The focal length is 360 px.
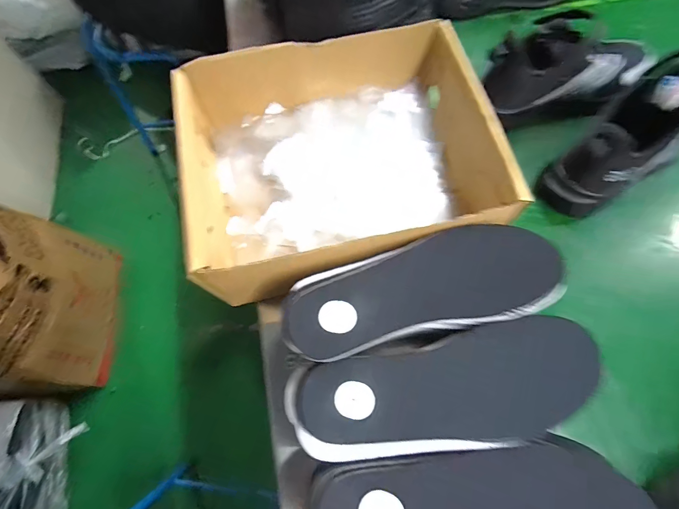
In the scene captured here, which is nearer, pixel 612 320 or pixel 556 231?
pixel 612 320

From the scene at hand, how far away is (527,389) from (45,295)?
36.13 inches

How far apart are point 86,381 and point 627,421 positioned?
3.716 feet

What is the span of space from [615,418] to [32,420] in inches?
42.17

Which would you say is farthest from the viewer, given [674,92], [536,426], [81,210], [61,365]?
[81,210]

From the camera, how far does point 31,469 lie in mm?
751

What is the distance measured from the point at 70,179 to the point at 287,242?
129.7 centimetres

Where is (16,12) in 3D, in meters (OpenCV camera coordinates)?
(-0.959, -0.720, 1.056)

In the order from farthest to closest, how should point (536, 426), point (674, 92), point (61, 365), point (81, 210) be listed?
point (81, 210) → point (61, 365) → point (674, 92) → point (536, 426)

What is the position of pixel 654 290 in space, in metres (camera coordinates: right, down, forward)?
(0.332, 0.038, 0.374)

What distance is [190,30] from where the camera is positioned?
96.7cm

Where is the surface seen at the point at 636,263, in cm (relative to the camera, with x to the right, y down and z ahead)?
(32.6, 1.0, 39.1)

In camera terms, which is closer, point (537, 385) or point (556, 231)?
point (537, 385)

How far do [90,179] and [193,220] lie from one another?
131.6 cm

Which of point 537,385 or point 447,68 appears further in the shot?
point 447,68

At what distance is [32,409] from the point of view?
31.74 inches

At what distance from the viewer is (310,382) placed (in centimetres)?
24.4

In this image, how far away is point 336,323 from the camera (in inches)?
9.97

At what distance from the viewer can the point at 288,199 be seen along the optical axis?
37.1cm

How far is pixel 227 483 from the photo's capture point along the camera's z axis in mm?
902

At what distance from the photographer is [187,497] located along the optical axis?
0.85m

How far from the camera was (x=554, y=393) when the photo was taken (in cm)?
23.5

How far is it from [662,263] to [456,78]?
306 mm
